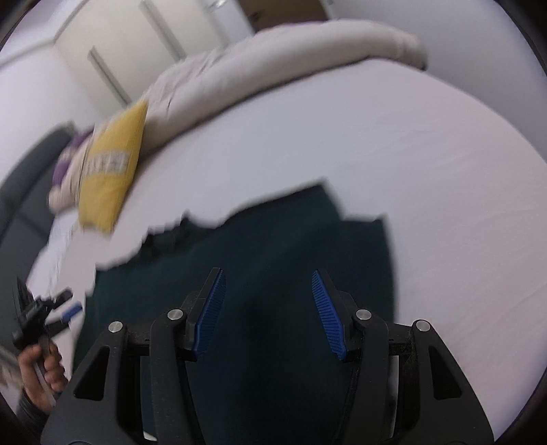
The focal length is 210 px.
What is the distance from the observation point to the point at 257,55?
1.350 ft

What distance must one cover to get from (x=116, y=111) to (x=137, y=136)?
1881 mm

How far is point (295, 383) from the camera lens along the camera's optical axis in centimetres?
10.8

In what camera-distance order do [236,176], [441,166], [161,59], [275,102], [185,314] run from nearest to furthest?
[185,314] < [441,166] < [236,176] < [275,102] < [161,59]

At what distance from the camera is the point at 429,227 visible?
5.34 inches

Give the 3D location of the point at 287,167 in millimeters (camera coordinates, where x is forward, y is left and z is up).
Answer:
(259, -24, 65)

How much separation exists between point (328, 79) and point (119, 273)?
1.829 feet

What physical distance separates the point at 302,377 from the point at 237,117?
482mm

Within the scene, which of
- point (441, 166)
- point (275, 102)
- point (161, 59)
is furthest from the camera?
point (161, 59)

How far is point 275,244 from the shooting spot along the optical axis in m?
0.165

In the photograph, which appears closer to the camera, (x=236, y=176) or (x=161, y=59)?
(x=236, y=176)

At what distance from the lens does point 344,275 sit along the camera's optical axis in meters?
0.137

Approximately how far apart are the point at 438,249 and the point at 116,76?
2480 millimetres

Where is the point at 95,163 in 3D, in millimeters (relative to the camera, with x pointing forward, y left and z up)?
(432, 489, 157)

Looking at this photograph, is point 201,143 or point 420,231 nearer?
point 420,231

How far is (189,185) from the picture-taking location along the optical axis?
13.52 inches

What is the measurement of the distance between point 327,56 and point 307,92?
0.506 ft

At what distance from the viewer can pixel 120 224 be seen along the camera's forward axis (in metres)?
0.402

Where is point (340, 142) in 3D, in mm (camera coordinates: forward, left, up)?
(243, -91, 97)

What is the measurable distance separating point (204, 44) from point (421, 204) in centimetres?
206.7

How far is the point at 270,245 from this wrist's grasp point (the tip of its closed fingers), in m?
0.040

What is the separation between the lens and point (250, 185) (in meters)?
0.268

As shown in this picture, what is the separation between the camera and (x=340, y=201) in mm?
193

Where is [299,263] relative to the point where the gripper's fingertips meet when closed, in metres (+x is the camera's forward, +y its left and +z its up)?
(0.021, -0.022, 0.004)

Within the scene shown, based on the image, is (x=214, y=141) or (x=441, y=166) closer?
(x=441, y=166)

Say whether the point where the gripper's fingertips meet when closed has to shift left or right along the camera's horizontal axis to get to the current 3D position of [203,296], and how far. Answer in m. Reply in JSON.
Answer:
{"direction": "left", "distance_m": 0.030}

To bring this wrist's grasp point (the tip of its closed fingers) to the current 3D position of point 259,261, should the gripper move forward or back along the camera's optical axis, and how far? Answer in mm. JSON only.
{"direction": "forward", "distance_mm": 31}
